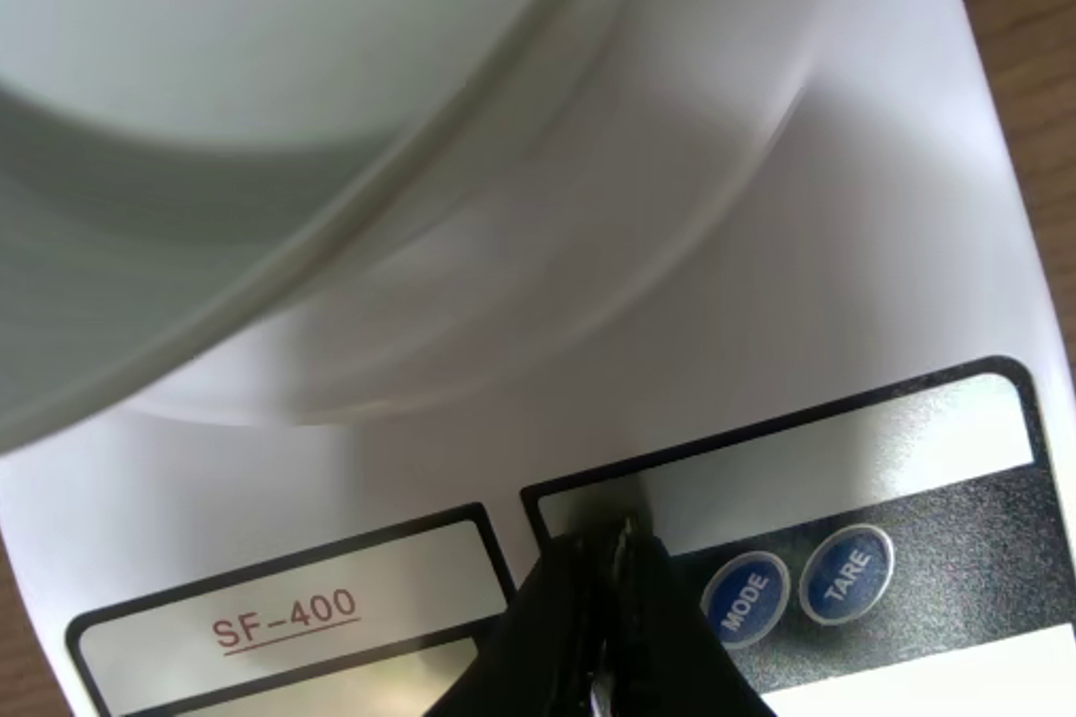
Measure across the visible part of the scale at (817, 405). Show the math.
Real span ≈ 14.9 cm
Edge pixels: (26, 607), (1051, 314)
Apparent span = √((1051 − 26)² + (607 − 314)²) = 1066 px
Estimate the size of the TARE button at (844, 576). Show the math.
Real span ≈ 1.5 cm
Edge pixels: (807, 614), (885, 536)
Apparent span = √((885 − 807)² + (614 − 536)²) = 110 px
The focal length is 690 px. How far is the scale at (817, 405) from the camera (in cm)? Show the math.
Depth = focal length × real span / apparent span = 690 × 14.9 / 1066 = 9.6 cm
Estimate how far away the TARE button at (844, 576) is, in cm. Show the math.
Depth = focal length × real span / apparent span = 690 × 1.5 / 110 = 9.4 cm
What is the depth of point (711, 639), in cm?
6.8
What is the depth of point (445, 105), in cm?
7.9
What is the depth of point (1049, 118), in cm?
10.6
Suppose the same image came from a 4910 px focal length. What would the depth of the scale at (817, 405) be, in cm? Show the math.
Depth = focal length × real span / apparent span = 4910 × 14.9 / 1066 = 68.6 cm
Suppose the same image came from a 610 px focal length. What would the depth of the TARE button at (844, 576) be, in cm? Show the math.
Depth = focal length × real span / apparent span = 610 × 1.5 / 110 = 8.3 cm
